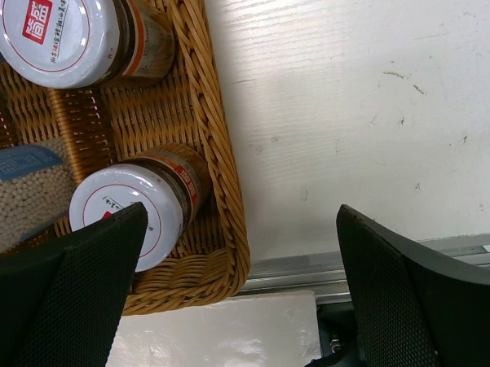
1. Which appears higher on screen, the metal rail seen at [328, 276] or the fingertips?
The fingertips.
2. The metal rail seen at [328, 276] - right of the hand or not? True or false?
True.
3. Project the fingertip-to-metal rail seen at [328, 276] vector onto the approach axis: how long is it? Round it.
3 centimeters.
